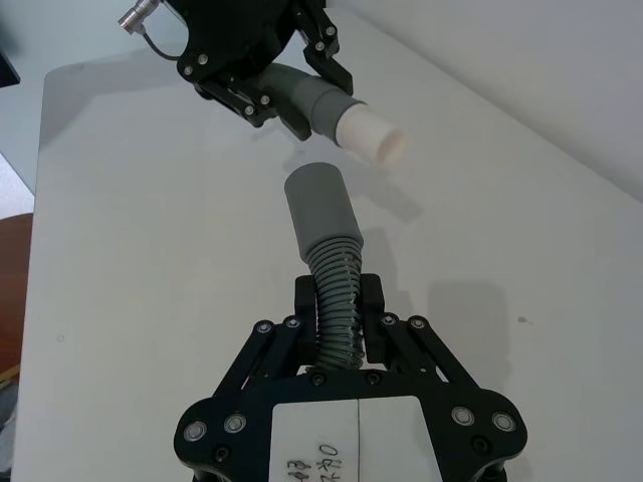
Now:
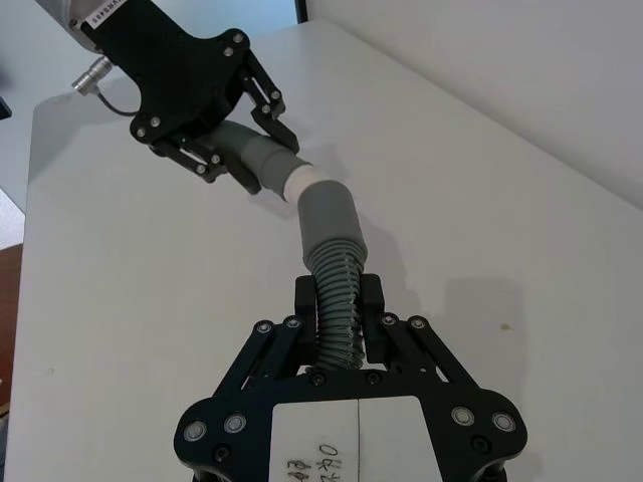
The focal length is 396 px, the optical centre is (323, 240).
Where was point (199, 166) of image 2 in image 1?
moved
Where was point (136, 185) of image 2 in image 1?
[151, 160]
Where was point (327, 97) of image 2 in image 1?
hidden
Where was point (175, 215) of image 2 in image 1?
[191, 193]
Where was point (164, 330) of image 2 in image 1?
[178, 309]
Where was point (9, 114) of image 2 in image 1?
[17, 81]
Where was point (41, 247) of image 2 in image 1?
[52, 217]
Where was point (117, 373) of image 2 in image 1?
[129, 349]
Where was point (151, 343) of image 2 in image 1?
[165, 321]
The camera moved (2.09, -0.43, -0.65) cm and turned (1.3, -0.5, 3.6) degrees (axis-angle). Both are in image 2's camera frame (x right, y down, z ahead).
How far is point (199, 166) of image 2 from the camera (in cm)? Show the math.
Same point in image 1: it moved, so can't triangulate
Depth ~ 23.2 cm
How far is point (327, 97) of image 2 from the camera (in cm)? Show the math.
Same point in image 1: hidden, so can't triangulate
Depth ~ 50.4 cm
